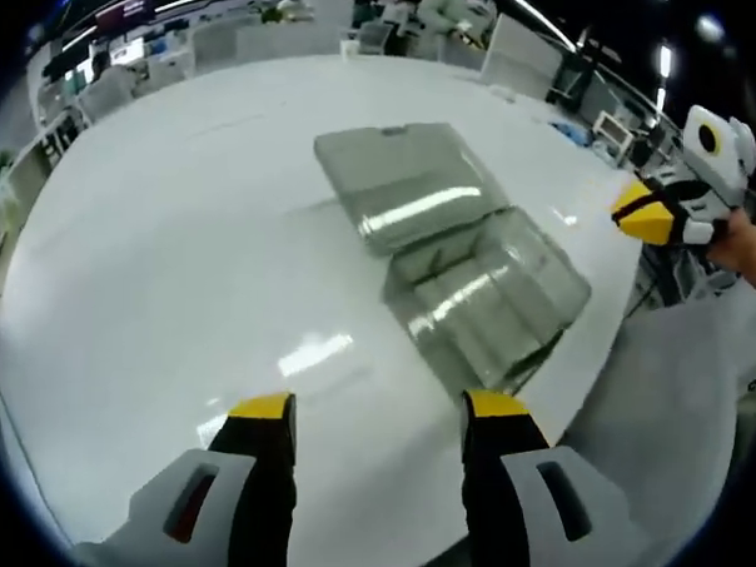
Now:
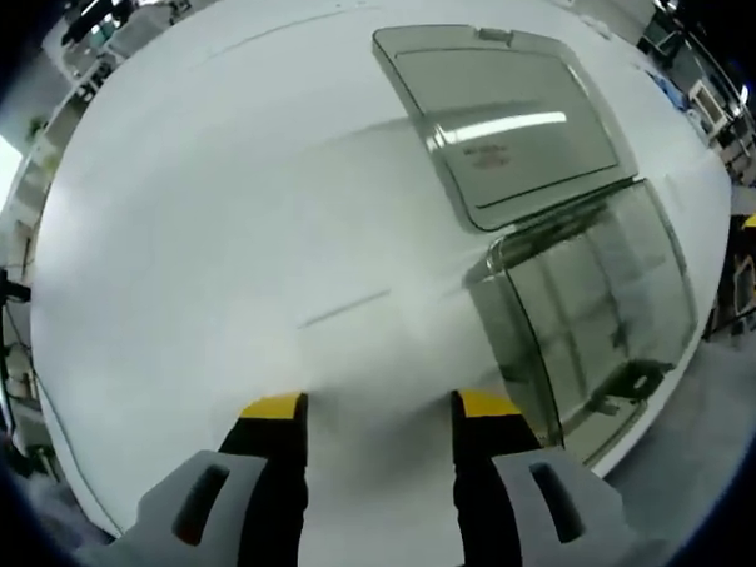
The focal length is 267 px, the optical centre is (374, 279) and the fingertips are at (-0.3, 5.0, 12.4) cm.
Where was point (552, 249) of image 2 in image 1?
[448, 272]
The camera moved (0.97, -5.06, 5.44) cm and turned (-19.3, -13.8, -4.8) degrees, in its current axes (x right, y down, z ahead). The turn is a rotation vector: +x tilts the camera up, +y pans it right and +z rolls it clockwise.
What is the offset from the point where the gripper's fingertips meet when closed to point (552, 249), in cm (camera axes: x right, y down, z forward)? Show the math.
In image 1: (448, 272)
Lens distortion: too large to triangulate
Depth by eye ≈ 13.8 cm
Right of the camera ≈ 11.0 cm
Down from the camera ≈ -1.9 cm
From the fingertips = (right, down, depth) - fingertips = (11.0, -1.9, 13.8) - (-0.3, 5.0, 12.4) = (11.3, -6.9, 1.4) cm
Would the fingertips close on that exact spot? no
